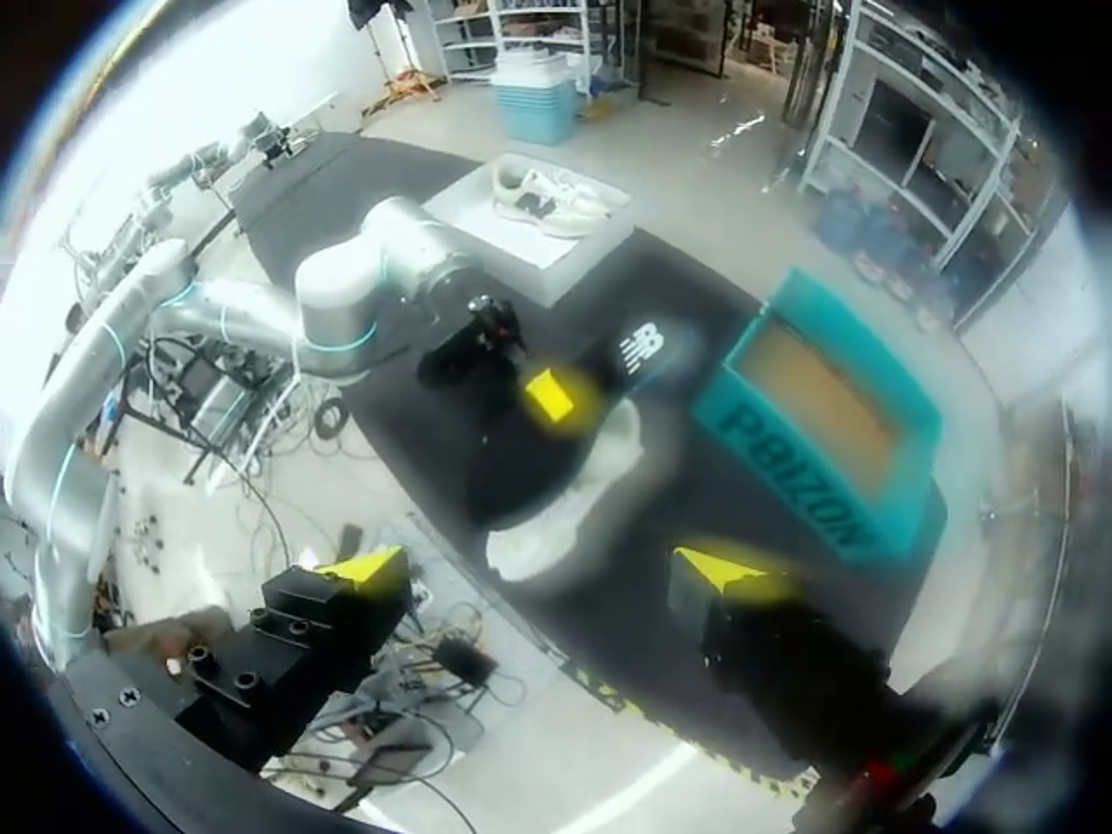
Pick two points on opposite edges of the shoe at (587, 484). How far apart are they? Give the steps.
Physical span ~ 27.2 cm
Edge pixels: (499, 574), (640, 431)
Span in the image = sqrt((640 - 499)**2 + (574 - 431)**2) = 201 px
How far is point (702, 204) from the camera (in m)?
1.800
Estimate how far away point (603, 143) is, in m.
2.138
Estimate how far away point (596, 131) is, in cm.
222.8
